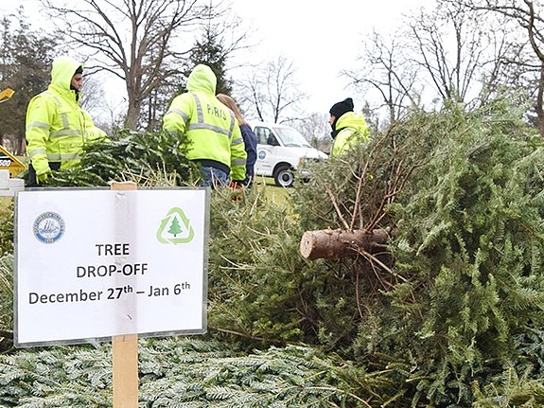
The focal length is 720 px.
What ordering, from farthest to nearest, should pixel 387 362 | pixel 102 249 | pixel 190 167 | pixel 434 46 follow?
1. pixel 434 46
2. pixel 190 167
3. pixel 387 362
4. pixel 102 249

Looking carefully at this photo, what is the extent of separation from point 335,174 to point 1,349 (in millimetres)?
2199

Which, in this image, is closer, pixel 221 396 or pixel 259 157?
pixel 221 396

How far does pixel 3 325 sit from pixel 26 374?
0.76m

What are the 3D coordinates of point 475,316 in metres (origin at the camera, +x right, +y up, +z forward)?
(0.91, -0.51, 3.19)

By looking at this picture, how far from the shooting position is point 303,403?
10.6ft

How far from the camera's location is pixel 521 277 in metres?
3.24

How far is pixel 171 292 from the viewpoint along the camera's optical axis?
2.46 m

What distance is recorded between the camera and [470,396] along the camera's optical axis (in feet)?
10.6

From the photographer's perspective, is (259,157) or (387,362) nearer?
(387,362)

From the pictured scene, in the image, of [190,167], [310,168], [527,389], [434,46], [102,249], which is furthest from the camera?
[434,46]

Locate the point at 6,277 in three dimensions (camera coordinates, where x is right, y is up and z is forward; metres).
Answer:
(-1.68, -0.47, 4.67)

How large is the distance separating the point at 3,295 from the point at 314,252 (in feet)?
7.16

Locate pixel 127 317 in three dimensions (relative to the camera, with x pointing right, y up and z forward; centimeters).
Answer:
(-47, -37, 239)

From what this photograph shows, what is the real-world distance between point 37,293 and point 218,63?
3418 cm

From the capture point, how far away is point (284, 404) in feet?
10.4

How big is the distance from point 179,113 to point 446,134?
143 inches

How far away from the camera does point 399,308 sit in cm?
341

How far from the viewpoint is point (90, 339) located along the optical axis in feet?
7.68

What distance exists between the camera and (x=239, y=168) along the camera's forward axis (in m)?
8.13

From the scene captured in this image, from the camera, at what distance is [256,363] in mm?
3468

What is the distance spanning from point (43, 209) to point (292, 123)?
2071 inches
